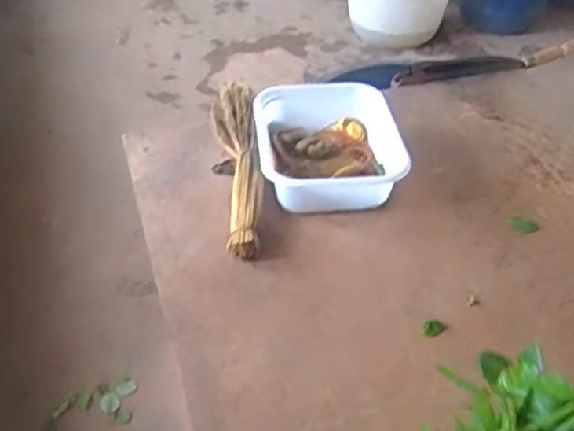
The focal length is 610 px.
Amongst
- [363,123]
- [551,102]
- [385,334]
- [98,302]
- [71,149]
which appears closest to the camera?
[385,334]

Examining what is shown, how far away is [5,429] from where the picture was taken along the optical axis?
1518mm

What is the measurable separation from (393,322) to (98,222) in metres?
1.507

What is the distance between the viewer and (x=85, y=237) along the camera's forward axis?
2073 millimetres

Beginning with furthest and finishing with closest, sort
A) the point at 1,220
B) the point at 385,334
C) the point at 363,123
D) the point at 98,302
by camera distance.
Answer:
the point at 1,220, the point at 98,302, the point at 363,123, the point at 385,334

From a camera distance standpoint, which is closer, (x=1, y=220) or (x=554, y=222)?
(x=554, y=222)

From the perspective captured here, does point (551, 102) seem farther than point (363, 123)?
Yes

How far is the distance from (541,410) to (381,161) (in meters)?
0.659

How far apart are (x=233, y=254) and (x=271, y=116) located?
0.323 m

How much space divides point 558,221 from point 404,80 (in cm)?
48.1

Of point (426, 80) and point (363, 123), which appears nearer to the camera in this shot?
point (363, 123)

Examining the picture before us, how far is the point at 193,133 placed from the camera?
1.178m

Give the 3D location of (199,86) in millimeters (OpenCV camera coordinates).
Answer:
(-375, -557, 2668)

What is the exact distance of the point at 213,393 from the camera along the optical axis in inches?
30.88

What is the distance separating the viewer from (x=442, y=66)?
132.5cm

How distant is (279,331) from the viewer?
2.748 feet

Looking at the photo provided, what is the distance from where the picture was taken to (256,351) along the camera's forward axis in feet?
2.674

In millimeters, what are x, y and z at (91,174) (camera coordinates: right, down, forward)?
(-735, -152, 2341)

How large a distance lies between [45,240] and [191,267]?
1316mm

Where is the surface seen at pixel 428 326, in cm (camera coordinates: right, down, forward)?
(19.4, 15.2, 83.9)

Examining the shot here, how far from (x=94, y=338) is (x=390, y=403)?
114.7 centimetres

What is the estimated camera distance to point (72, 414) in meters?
1.538

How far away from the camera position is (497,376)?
0.530 m
